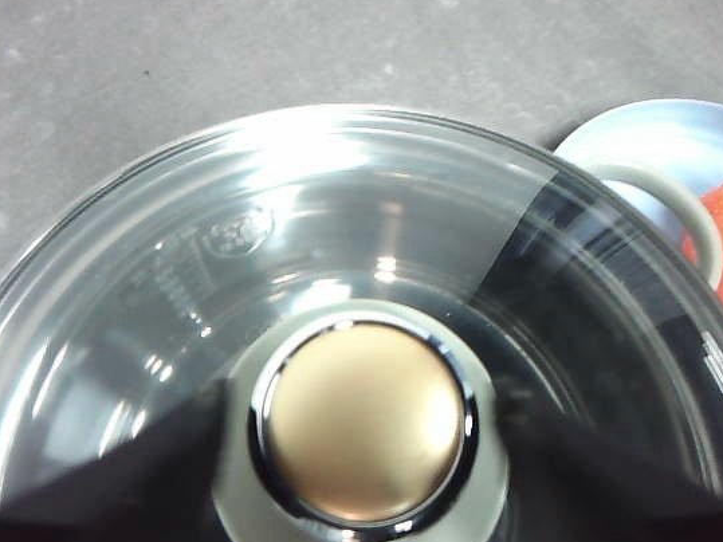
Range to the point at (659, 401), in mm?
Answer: Approximately 192mm.
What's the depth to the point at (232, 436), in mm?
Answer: 128mm from the camera.
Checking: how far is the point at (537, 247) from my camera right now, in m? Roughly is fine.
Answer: Maybe 0.22m.
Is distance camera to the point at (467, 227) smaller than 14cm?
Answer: no
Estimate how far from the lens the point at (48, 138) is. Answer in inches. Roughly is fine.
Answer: 15in or so.
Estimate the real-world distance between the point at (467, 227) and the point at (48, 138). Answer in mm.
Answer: About 280mm apart.
